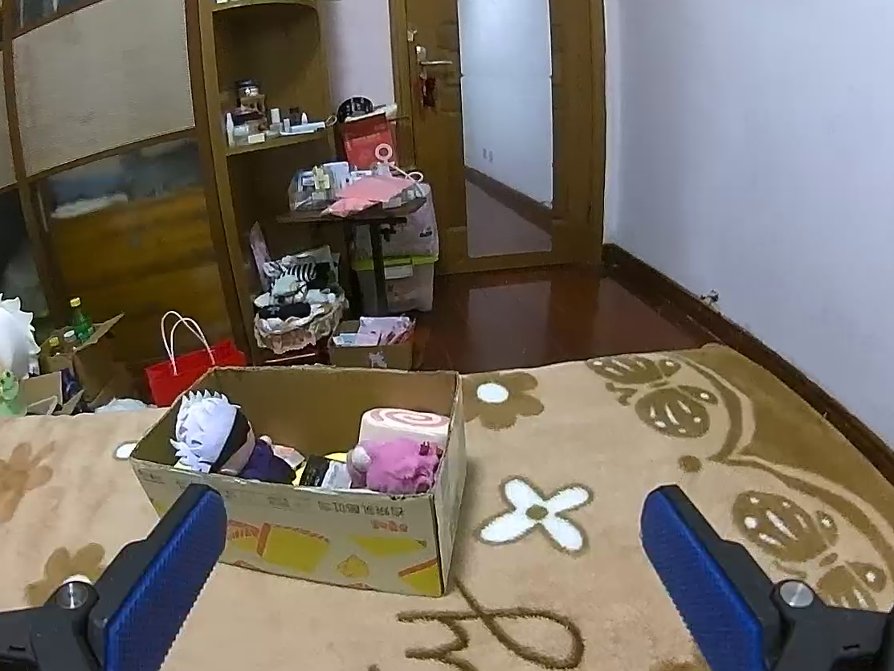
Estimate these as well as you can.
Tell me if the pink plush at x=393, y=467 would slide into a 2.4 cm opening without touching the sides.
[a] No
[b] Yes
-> [a] No
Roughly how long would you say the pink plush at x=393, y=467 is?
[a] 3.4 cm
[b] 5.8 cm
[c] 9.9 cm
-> [b] 5.8 cm
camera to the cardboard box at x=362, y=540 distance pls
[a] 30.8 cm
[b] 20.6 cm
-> [a] 30.8 cm
